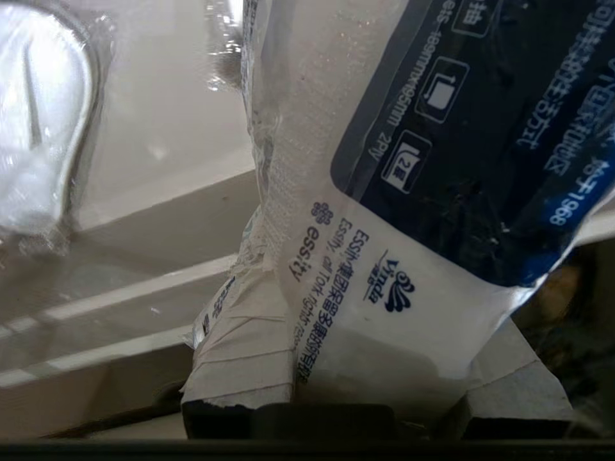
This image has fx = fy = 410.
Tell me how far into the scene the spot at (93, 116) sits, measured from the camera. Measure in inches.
approximately 17.7 inches
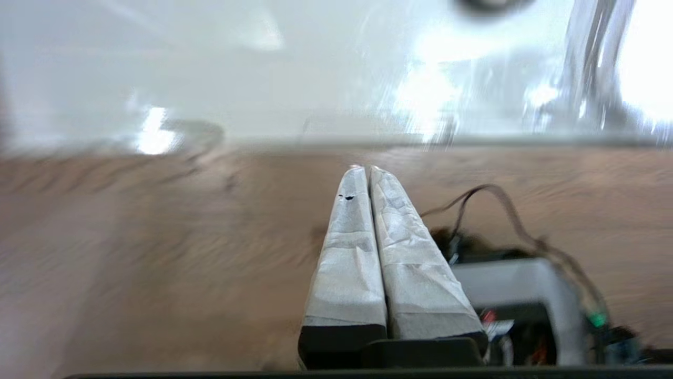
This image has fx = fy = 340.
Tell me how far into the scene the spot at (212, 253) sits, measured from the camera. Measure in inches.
approximately 36.2 inches
